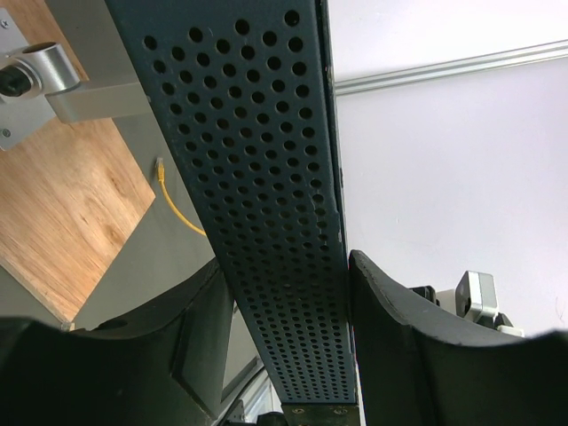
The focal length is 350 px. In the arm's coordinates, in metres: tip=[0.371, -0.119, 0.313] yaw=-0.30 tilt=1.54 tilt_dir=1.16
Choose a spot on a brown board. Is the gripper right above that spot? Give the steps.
Brown board: at (75, 193)
Going straight down, the gripper lands: left of the picture
Gap right in the picture ≈ 0.095 m
Gap up in the picture ≈ 0.163 m
Picture right, in the arm's axes = (cos(yaw), sin(yaw)) = (cos(-0.30), sin(-0.30)) = (0.955, -0.296)
Picture up, in the arm's axes = (-sin(yaw), cos(yaw)) = (0.296, 0.955)
Move = gap right × picture right + gap up × picture up = 0.095 × (0.955, -0.296) + 0.163 × (0.296, 0.955) = (0.139, 0.128) m
Target = tip + move = (0.371, -0.119) + (0.139, 0.128) = (0.510, 0.009) m
Length of the move = √(0.139² + 0.128²) = 0.189 m
Lined up (within 0.02 m)? 0.189 ≥ 0.02, so no
